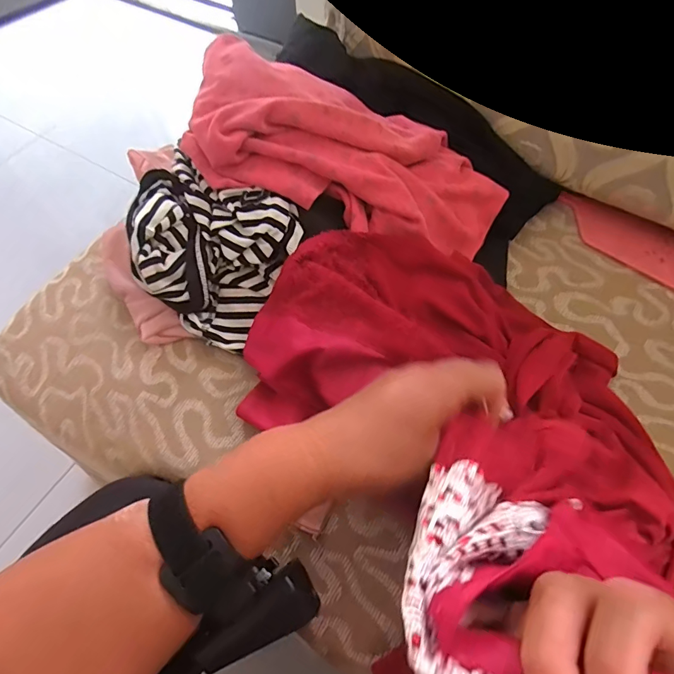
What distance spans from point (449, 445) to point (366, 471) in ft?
0.169

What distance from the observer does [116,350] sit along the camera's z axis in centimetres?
44.0

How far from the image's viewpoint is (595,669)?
14.6 cm

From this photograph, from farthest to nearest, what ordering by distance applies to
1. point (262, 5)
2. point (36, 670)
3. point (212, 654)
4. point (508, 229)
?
point (262, 5)
point (508, 229)
point (212, 654)
point (36, 670)

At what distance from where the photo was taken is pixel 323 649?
330 millimetres

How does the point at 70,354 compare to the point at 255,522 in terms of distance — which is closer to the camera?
the point at 255,522

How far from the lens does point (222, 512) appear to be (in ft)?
0.753

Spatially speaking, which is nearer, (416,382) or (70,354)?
(416,382)

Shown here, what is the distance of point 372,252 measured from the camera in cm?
40.6

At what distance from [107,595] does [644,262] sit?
55.1 cm

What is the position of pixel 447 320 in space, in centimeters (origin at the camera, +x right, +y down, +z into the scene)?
(10.0, -1.5, 40.0)

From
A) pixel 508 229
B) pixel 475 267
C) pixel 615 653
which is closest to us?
pixel 615 653

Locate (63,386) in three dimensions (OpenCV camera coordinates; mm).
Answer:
(-274, 50, 441)

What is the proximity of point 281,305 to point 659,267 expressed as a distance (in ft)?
1.317

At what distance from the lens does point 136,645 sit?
218 millimetres

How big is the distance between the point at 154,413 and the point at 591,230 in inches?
19.65

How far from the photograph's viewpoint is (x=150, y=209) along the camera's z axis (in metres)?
0.427

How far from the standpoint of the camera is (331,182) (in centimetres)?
41.8

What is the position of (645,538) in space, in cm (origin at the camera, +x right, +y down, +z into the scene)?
(20.5, 13.4, 29.2)

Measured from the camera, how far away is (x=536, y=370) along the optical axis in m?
0.357

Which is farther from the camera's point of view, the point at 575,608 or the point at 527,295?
the point at 527,295

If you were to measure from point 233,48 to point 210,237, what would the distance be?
198 mm

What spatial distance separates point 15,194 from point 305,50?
1.368m
